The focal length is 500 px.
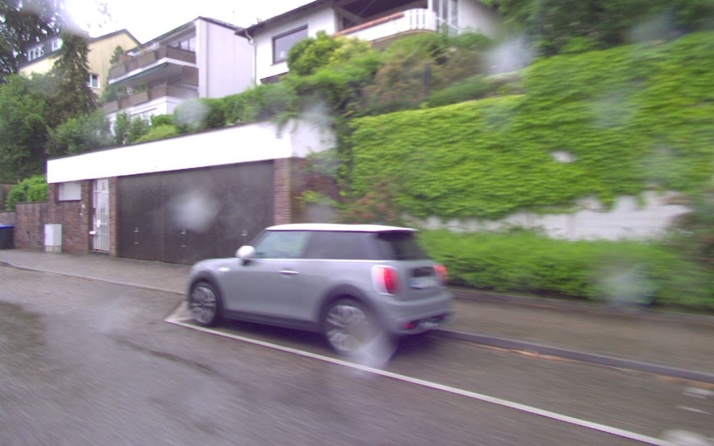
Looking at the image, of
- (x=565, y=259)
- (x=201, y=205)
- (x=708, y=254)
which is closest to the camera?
(x=708, y=254)

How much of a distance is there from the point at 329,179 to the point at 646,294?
737 centimetres

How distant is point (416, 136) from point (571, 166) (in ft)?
11.1

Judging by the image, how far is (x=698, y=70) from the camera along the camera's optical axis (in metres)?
8.40

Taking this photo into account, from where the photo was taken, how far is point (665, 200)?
344 inches

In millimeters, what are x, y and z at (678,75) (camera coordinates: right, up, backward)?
(5215, 2354, -8513)

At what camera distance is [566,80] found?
9.51 meters

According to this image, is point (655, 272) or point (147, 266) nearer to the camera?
point (655, 272)

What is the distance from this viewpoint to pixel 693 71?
333 inches

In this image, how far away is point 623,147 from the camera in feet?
29.6

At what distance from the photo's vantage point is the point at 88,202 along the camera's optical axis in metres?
17.7

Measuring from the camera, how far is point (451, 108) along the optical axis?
1097 cm

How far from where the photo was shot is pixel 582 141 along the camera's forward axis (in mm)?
9423

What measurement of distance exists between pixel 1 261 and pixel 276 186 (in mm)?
12115

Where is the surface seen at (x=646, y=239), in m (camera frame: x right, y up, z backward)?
(4.85, -0.25, -8.85)

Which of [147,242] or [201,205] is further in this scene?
[147,242]

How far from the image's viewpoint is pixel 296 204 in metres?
11.7

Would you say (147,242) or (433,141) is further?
(147,242)

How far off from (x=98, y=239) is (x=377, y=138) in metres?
11.6

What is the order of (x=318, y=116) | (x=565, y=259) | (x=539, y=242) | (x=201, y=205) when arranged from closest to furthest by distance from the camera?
(x=565, y=259)
(x=539, y=242)
(x=318, y=116)
(x=201, y=205)

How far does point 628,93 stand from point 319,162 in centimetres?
657

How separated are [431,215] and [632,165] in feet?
13.2

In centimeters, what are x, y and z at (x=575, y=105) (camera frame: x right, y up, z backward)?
(399, 210, -945)
